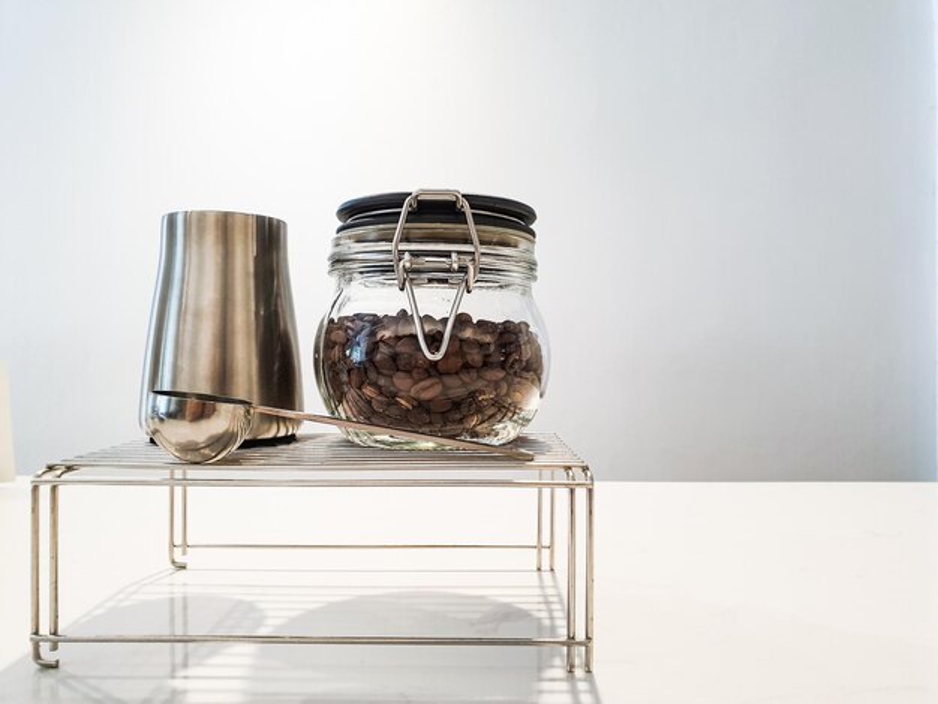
(1) If I drew a straight line from the metal clasp on jar @ x=435, y=265 to point x=430, y=201, how long would it be? Use cm. A rough figure will do. Don't use digits.
Solution: three centimetres
(2) Quick check: how far is point x=237, y=256 from the metal coffee scoop @ x=234, y=420? Use cm. A rough figure will do. Don't use digits.
Solution: ten centimetres
(3) Give the depth of the glass jar @ x=432, y=319 relative to the camera. Use cm. A rough figure will do. Don't use digits.
Solution: fifty-six centimetres
(4) Depth reading at the metal clasp on jar @ x=435, y=265? Use cm. A rough figure will do. Don't use digits.
Solution: fifty-six centimetres
(5) Calculate the distance from the black jar lid @ x=436, y=211 to the glass jar @ x=432, y=319. Use cm. A rough figure will do. Don't use digits.
Solution: five centimetres
(6) i need the depth for the metal coffee scoop @ x=234, y=420
Use cm. A rough figure will do. Don't use digits.
Solution: fifty-two centimetres
(7) What's the depth to point x=170, y=373? Use cm. A rough figure will do. Don't use digits.
Solution: fifty-nine centimetres
(8) What distance separates point x=430, y=201 from the camera? Use cm. A rough figure will do. Don't use digits.
Solution: fifty-six centimetres
